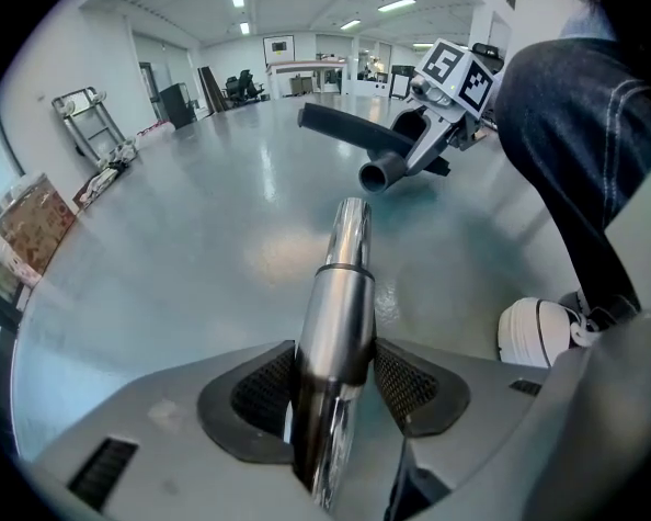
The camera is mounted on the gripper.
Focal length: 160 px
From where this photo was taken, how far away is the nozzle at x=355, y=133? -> Approx. 7.2 inches.
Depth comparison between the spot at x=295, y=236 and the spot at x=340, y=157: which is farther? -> The spot at x=340, y=157.
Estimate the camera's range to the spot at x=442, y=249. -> Approx. 7.7 inches.
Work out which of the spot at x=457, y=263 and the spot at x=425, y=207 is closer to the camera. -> The spot at x=457, y=263.
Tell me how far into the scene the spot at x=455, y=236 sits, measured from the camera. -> Approx. 8.0 inches.
